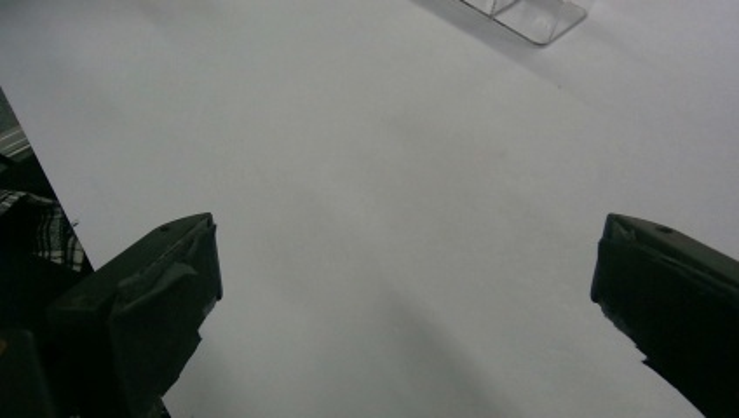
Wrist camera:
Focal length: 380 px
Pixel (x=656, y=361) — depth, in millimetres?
approximately 73 millimetres
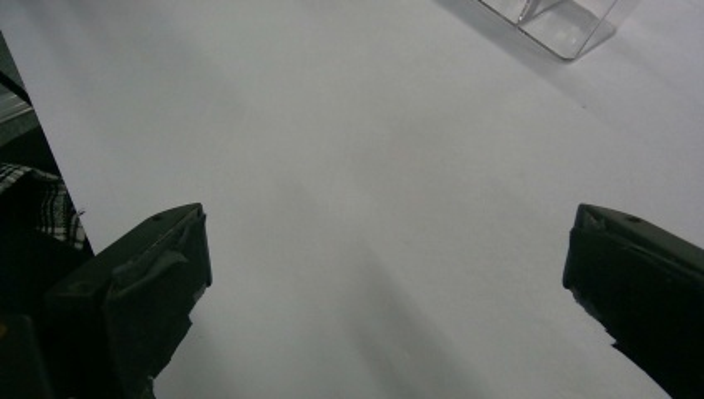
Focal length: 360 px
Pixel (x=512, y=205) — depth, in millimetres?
approximately 181 millimetres
